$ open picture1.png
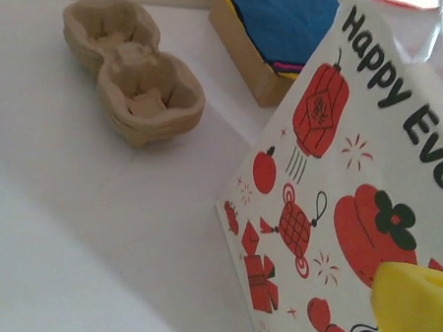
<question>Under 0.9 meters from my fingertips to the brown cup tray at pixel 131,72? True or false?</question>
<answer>True.</answer>
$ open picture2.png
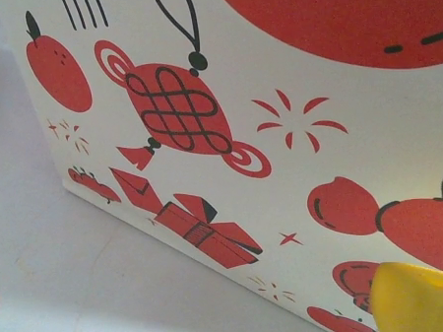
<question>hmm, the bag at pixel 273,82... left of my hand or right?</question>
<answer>Right.</answer>
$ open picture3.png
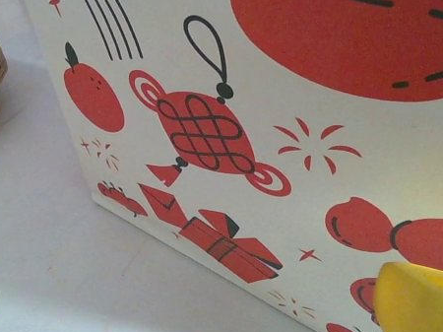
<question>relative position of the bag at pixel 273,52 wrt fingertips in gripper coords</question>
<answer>0.024 meters right, 0.049 meters up, 0.030 meters forward.</answer>
